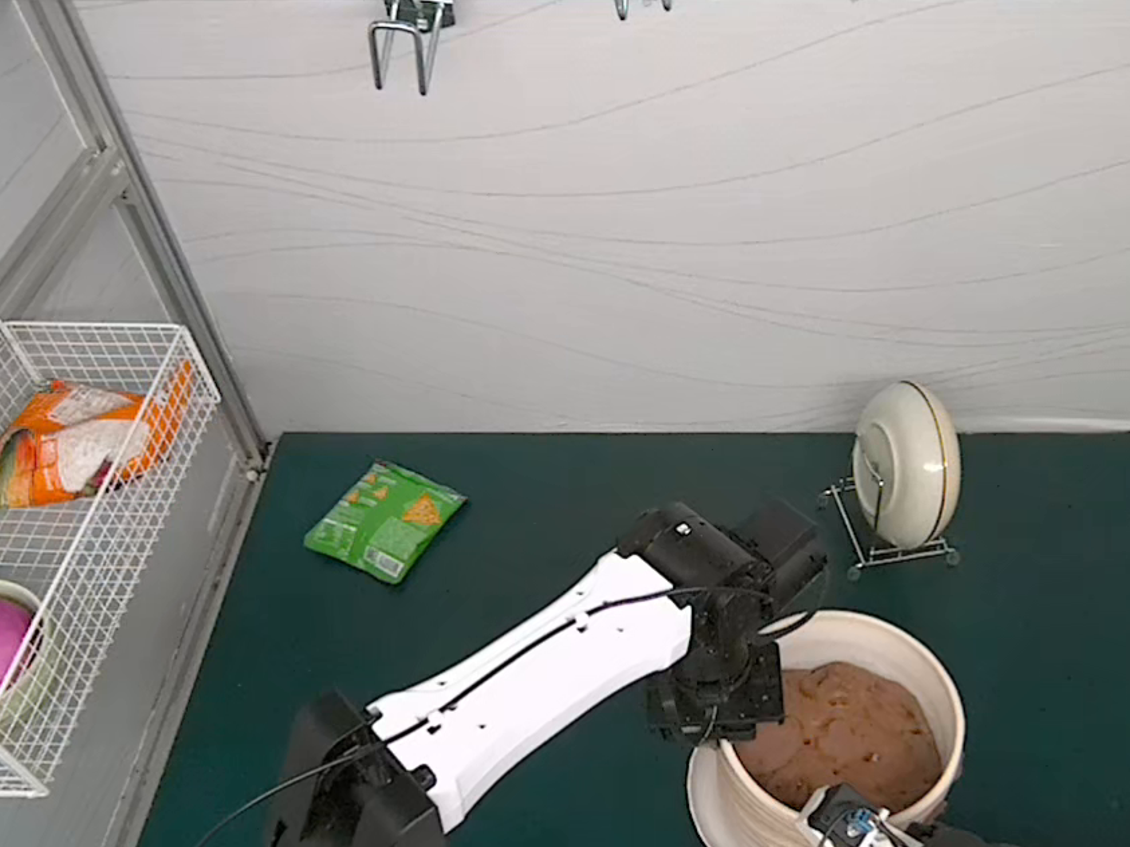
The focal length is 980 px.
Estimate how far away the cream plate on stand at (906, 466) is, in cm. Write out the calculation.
Real span ≈ 17.7 cm
Edge pixels: (906, 381), (906, 551)
Span in pixels = 551 − 381 = 170 px
Distance = focal length × real span / span in pixels = 980 × 17.7 / 170 = 102.0 cm
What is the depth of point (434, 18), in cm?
79.8
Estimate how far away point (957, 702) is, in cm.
80.7
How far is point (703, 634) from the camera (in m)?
0.582
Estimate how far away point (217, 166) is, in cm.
98.8
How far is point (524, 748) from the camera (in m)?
0.520
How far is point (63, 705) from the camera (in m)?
0.622
